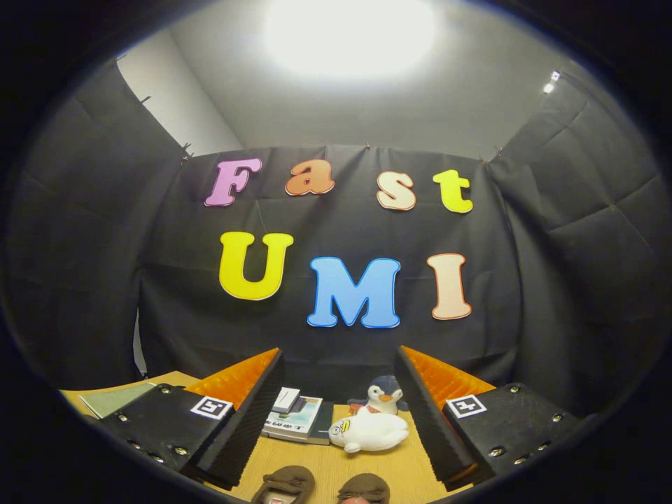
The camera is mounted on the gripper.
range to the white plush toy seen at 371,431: 0.367 meters
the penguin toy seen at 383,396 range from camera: 0.480 meters
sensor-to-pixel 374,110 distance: 2.007 meters
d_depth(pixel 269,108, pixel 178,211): 1.092 meters
